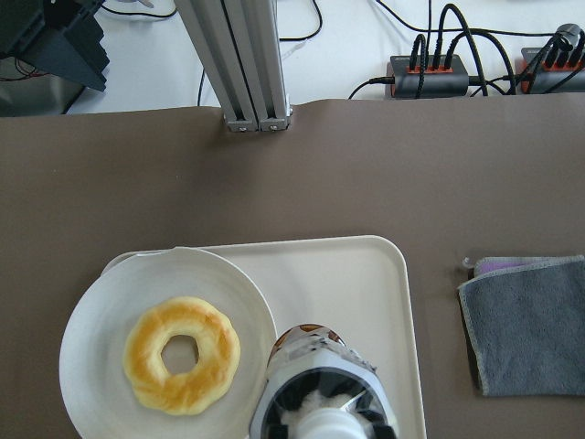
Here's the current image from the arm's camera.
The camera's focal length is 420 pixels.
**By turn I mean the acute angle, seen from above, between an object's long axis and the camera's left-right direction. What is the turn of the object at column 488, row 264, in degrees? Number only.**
11

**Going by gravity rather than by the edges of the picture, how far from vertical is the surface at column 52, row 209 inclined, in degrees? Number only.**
90

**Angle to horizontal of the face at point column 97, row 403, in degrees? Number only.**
47

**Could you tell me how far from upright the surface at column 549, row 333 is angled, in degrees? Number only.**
88

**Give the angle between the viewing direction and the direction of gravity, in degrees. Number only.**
12

